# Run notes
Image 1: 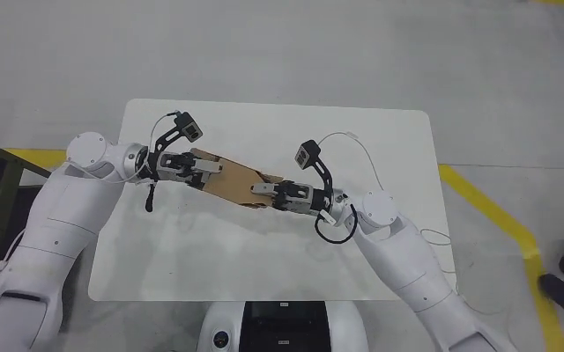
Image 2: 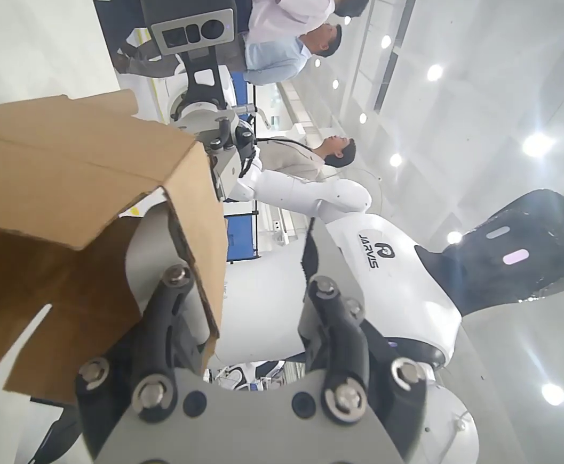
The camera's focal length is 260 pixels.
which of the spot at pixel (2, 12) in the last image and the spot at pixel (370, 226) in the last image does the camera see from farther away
the spot at pixel (370, 226) in the last image

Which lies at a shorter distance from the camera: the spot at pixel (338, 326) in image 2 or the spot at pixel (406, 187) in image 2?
the spot at pixel (338, 326) in image 2

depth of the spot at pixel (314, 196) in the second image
62.9 cm

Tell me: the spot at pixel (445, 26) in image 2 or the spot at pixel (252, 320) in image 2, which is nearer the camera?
the spot at pixel (252, 320) in image 2

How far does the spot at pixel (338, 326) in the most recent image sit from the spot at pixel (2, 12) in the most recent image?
48.0 cm

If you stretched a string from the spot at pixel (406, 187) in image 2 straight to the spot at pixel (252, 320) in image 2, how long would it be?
462.0 cm

